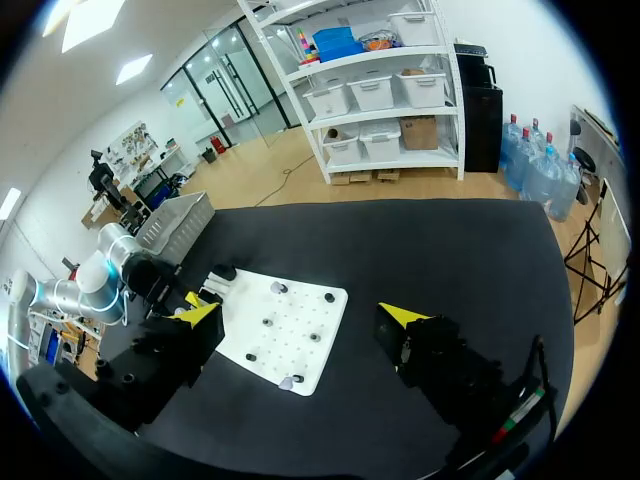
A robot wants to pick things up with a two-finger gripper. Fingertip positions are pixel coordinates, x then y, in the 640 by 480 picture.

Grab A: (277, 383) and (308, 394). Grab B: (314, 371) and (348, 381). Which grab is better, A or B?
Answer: A

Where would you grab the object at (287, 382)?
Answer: [[275, 378], [311, 396]]

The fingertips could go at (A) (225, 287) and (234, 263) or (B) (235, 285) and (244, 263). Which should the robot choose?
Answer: A

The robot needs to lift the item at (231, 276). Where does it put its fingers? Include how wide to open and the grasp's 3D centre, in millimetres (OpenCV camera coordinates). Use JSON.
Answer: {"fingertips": [[220, 291], [236, 259]], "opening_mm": 74, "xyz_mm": [-153, 82, 388]}

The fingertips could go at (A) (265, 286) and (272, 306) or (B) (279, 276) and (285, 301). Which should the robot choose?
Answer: B

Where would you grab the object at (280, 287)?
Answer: [[264, 300], [296, 279]]

